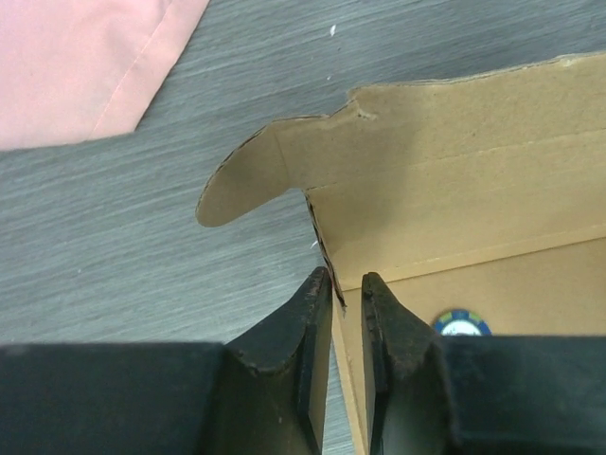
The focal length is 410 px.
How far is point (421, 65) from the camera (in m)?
0.252
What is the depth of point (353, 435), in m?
0.277
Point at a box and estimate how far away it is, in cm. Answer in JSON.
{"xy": [495, 184], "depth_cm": 14.6}
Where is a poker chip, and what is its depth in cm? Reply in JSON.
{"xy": [459, 321], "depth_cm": 26.2}
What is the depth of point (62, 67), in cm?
22.4
